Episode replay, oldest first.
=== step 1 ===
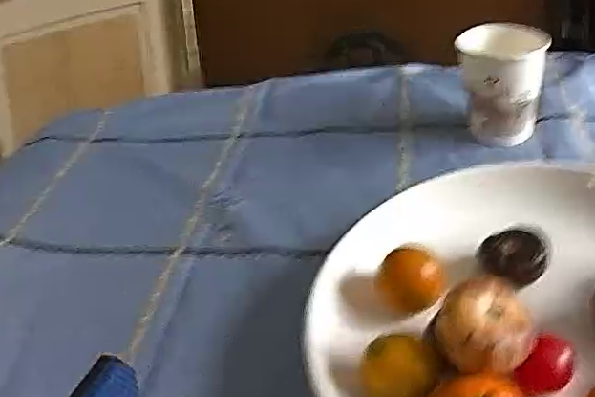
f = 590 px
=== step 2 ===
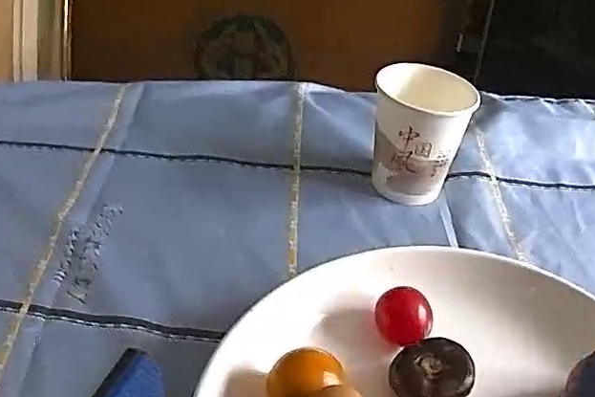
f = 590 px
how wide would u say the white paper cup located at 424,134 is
60 mm
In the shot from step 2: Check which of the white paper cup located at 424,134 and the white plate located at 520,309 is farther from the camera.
the white paper cup
